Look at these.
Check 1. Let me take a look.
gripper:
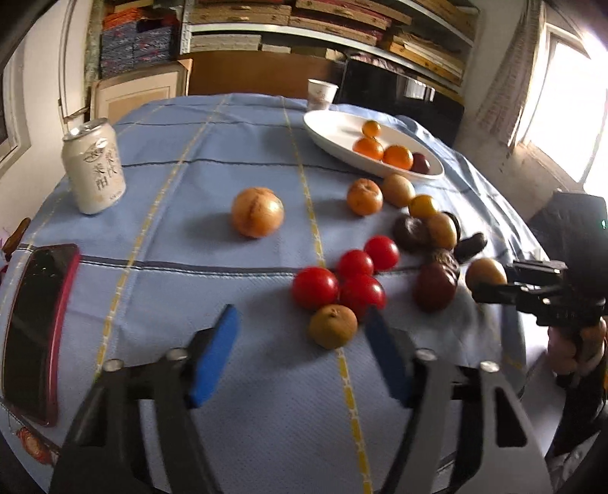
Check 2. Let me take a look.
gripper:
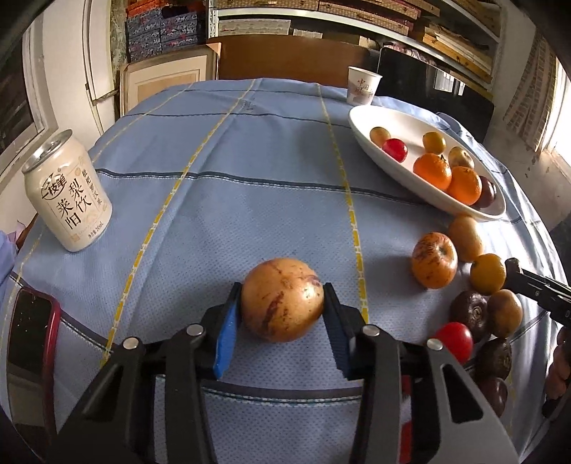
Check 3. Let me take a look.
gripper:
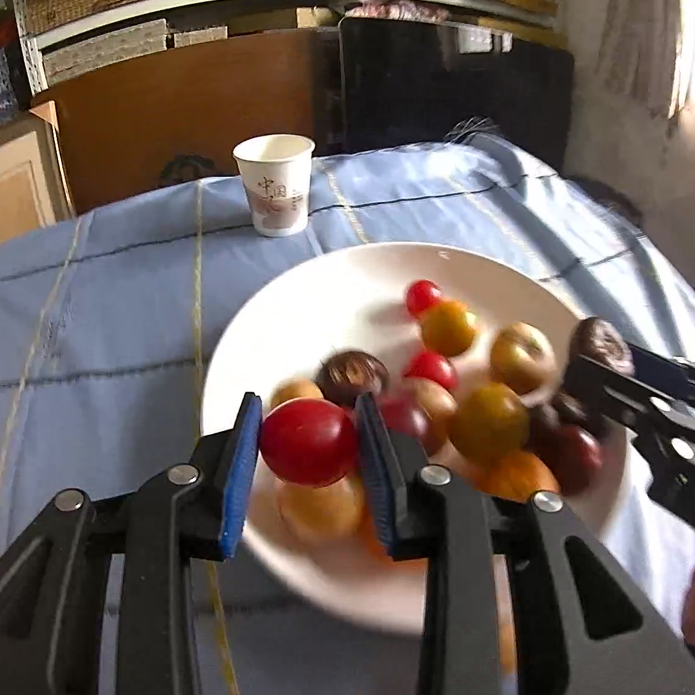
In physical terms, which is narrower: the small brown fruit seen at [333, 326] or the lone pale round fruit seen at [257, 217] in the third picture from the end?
the small brown fruit
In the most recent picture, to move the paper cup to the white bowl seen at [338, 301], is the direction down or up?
down
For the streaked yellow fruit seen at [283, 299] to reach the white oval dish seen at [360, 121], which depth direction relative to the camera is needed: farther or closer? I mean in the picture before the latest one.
farther
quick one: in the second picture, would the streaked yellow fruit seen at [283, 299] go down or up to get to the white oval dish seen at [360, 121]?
up
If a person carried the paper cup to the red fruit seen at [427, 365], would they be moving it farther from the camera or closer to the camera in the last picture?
closer
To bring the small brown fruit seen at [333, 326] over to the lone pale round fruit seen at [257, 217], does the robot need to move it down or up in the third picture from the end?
up
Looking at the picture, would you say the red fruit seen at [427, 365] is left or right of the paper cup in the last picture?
right
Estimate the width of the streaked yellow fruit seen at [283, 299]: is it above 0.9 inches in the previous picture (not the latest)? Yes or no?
yes
